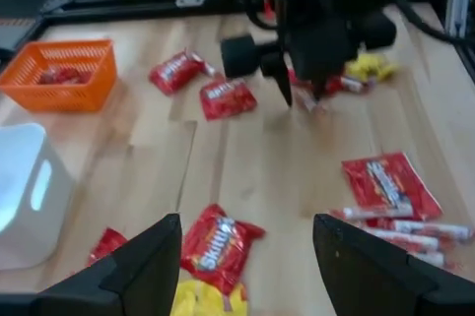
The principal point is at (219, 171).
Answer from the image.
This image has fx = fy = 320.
Where in 3D space is the red candy packet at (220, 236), relative to the camera? Use the camera axes x right, y down, z forward and give the answer in centimeters.
(0.1, 6.6, 32.0)
quick one: x, y, z of the red sweet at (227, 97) from the camera in centimeters? axes x right, y down, z forward.
(1.0, -10.2, 44.2)
